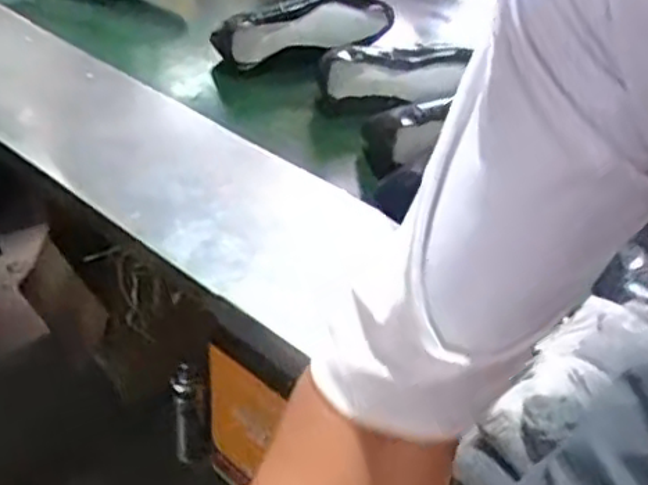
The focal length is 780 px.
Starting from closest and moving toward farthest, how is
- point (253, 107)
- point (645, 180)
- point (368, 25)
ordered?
point (645, 180) → point (253, 107) → point (368, 25)

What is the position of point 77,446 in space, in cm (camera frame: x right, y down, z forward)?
(-47.0, 39.0, 145.9)

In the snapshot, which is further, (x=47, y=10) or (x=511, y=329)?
(x=47, y=10)

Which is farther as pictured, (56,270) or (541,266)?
(56,270)

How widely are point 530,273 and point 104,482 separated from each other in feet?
4.374

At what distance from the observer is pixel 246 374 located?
3.960 ft

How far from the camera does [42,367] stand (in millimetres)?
1428

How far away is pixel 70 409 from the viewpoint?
1.459 m

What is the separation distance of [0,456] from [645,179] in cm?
136.0

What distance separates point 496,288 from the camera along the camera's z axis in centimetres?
31.2

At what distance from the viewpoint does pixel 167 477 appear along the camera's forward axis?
4.931 feet

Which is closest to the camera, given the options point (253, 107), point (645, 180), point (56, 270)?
point (645, 180)

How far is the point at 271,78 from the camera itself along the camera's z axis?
1.199 metres

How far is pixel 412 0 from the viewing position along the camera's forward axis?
177.7cm

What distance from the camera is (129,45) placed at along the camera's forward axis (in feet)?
5.320

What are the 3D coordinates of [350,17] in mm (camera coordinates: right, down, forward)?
(42, -361, 1265)

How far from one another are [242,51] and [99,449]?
805mm

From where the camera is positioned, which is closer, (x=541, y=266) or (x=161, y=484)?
(x=541, y=266)

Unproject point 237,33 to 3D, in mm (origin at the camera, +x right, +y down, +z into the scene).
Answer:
(-132, -319, 1196)

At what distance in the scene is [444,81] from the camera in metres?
1.144

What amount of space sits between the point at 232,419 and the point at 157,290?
36.2cm

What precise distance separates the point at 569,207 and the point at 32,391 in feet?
4.334

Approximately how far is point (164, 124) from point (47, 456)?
703mm
